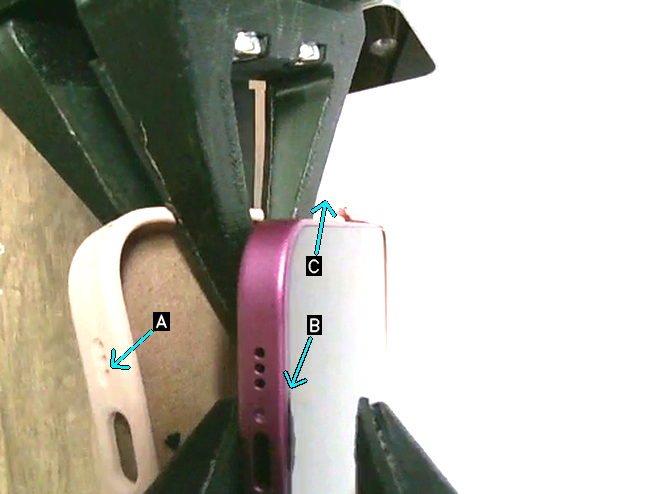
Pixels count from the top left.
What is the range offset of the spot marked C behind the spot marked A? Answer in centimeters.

55.8

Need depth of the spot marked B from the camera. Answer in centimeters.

8.1

